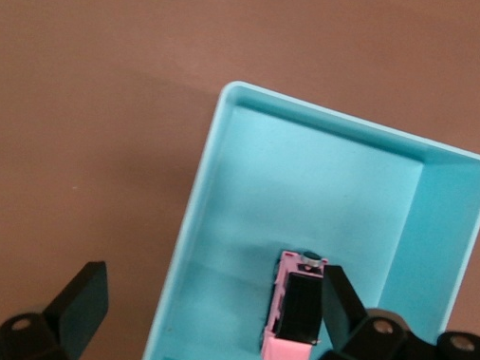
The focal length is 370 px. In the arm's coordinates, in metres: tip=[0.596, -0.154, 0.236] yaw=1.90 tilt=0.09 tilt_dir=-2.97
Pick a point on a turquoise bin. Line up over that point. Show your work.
Turquoise bin: at (298, 176)
Where the gripper would land: (227, 189)
Gap right in the picture ≈ 0.078 m
Gap up in the picture ≈ 0.014 m
Picture right, in the arm's axes = (cos(yaw), sin(yaw)) = (cos(1.90), sin(1.90)) = (-0.323, 0.946)
Picture up, in the arm's axes = (-sin(yaw), cos(yaw)) = (-0.946, -0.323)
Move = gap right * picture right + gap up * picture up = 0.078 * (-0.323, 0.946) + 0.014 * (-0.946, -0.323) = (-0.038, 0.069) m
Target = tip + move = (0.596, -0.154) + (-0.038, 0.069) = (0.558, -0.085) m
Length of the move = sqrt((-0.038)^2 + 0.069^2) = 0.079 m
Lined up to begin with (within 0.02 m)? 0.079 >= 0.02, so no
